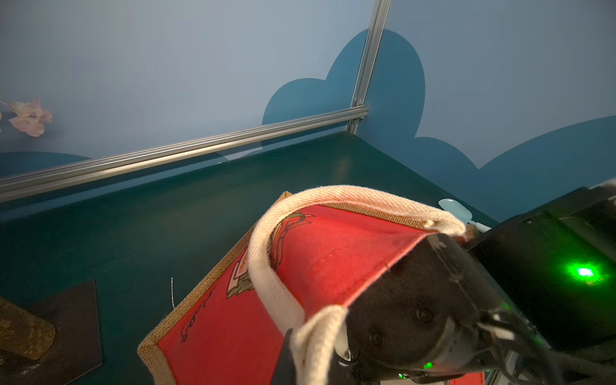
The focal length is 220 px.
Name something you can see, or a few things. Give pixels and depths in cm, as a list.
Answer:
- cream handle [266, 266]: 12.4 cm

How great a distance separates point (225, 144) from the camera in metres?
0.58

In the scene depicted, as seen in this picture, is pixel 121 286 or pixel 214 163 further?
pixel 214 163

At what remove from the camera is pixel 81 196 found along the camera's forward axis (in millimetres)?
462

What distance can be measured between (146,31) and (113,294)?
449 mm

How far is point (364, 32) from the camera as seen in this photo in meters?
0.73

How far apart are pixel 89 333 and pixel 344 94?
89.7 cm

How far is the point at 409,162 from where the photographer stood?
0.80 meters

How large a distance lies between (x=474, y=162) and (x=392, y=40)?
17.61 inches

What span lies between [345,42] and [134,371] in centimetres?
89.5

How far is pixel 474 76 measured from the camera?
23.01 inches

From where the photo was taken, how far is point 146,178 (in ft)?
1.73

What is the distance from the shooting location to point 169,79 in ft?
1.55

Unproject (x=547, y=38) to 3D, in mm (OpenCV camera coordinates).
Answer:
(531, -340, 472)

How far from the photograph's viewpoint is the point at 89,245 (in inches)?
15.61

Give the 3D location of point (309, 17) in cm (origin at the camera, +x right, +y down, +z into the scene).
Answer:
(1.1, -47.6, 58.9)

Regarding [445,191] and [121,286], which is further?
[445,191]

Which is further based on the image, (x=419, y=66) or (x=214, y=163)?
(x=419, y=66)
